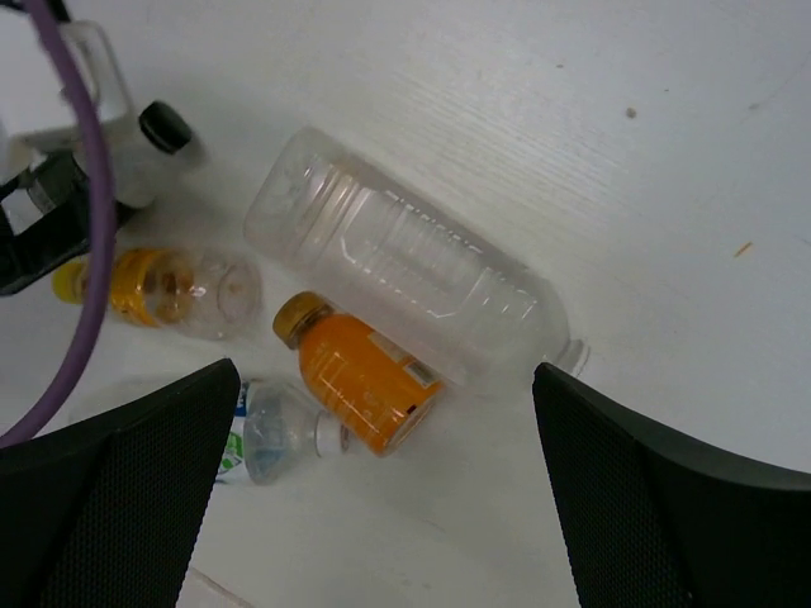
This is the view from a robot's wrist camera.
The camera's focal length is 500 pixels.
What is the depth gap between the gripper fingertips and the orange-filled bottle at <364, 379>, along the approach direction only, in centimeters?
around 8 cm
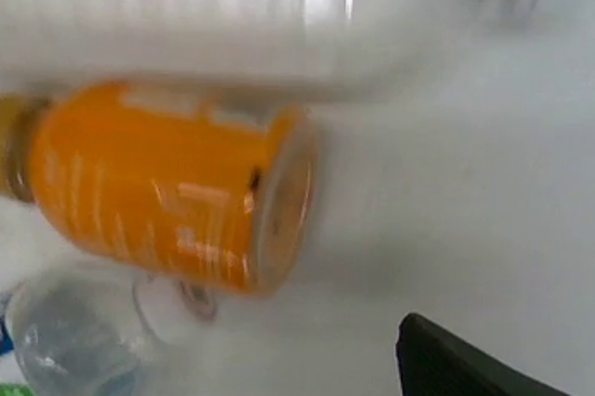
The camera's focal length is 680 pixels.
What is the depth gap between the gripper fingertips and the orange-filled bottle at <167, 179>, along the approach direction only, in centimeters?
around 6 cm
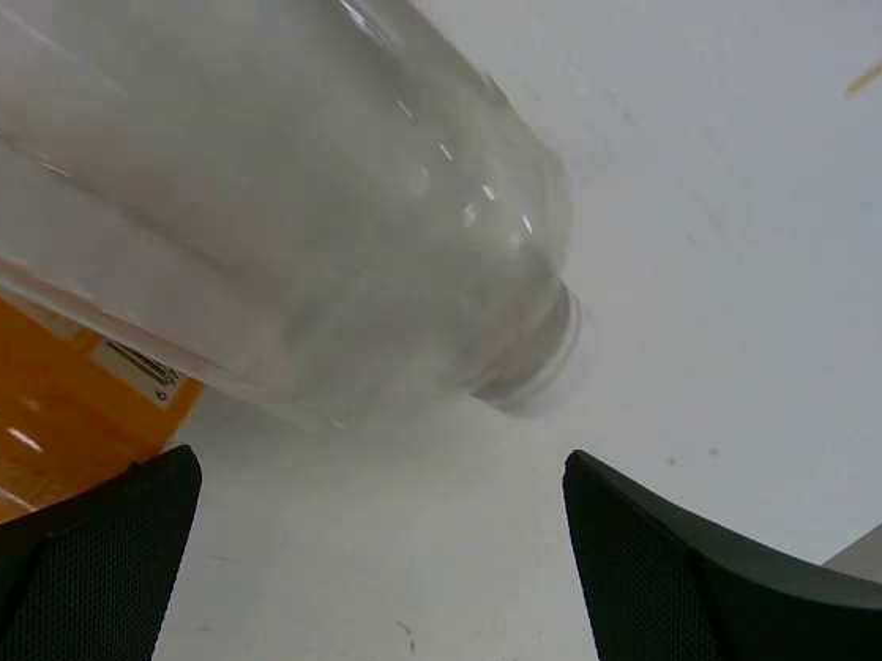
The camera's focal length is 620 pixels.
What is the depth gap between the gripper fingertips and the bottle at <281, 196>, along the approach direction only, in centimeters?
around 7 cm
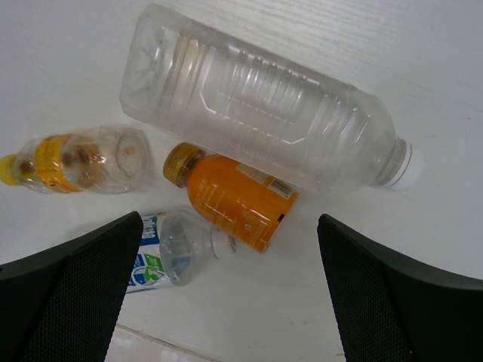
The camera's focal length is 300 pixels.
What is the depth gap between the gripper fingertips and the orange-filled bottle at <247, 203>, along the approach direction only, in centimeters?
around 6 cm
